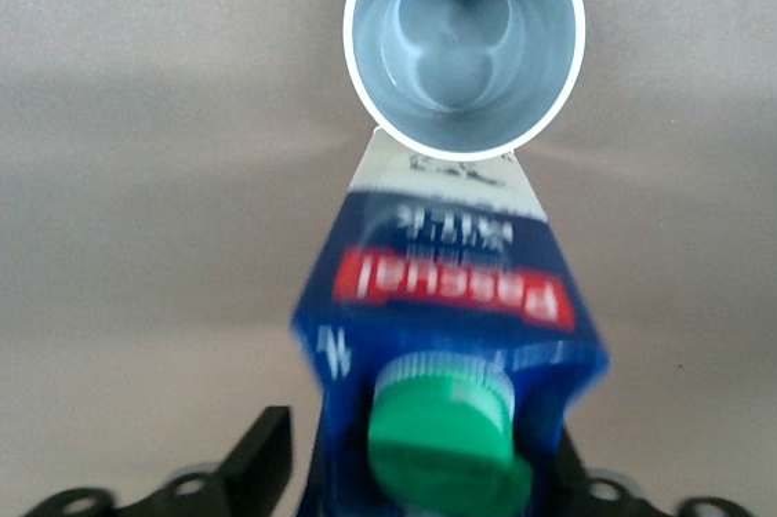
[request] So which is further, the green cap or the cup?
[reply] the cup
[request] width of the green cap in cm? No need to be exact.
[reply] ~3 cm
